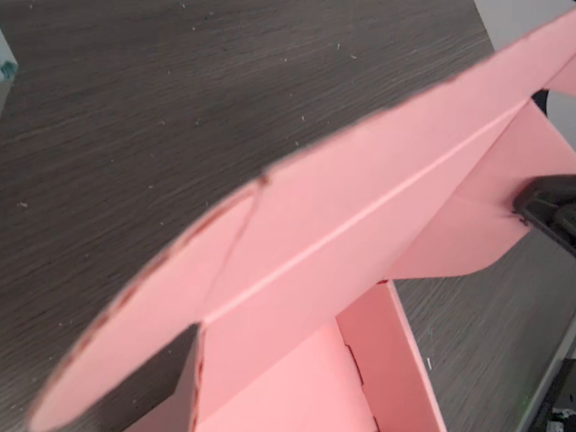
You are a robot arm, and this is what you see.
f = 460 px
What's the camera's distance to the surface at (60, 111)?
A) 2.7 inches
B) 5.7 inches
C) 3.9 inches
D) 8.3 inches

D) 8.3 inches

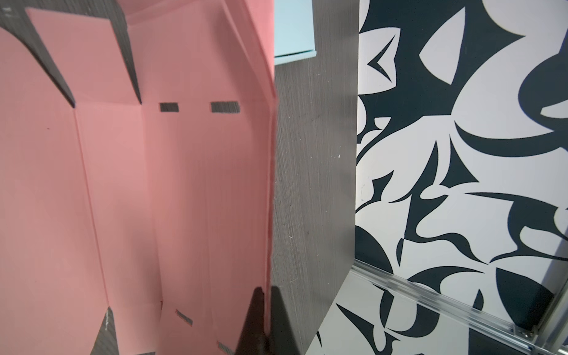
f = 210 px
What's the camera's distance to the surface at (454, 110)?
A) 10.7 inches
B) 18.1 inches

B) 18.1 inches

